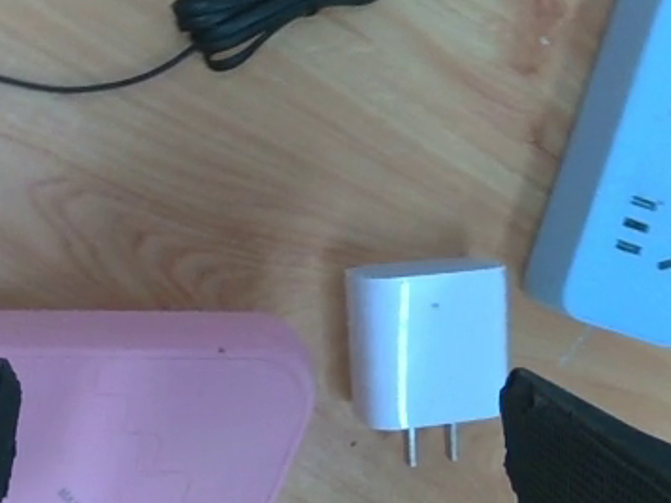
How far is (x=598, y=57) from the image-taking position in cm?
25.5

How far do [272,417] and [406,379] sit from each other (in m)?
0.05

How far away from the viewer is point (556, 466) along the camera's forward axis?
127mm

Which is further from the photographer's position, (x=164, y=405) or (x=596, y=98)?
(x=596, y=98)

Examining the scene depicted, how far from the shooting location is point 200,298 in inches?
8.99

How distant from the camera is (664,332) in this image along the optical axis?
238 millimetres

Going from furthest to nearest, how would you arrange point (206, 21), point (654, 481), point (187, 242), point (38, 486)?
point (187, 242)
point (206, 21)
point (38, 486)
point (654, 481)

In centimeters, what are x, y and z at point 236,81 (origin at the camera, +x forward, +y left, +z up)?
(22.6, 2.8, 4.7)

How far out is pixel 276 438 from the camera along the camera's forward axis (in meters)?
0.19

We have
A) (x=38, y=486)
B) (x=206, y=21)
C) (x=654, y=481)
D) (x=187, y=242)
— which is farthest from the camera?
(x=187, y=242)

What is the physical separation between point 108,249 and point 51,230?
0.63 inches

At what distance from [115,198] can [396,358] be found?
3.45 inches

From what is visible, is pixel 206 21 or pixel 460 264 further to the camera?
pixel 460 264

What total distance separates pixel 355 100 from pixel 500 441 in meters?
0.11

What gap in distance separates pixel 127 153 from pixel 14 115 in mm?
31

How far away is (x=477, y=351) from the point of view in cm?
22.4

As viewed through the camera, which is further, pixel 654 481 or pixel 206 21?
pixel 206 21

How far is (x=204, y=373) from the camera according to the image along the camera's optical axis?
0.18 meters

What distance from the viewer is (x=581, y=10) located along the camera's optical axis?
0.25 meters

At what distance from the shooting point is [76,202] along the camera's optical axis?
0.712ft

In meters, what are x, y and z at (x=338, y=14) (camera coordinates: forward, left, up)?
(0.233, 0.000, 0.067)

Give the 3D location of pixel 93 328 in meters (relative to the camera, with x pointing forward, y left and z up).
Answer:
(0.190, 0.058, -0.018)
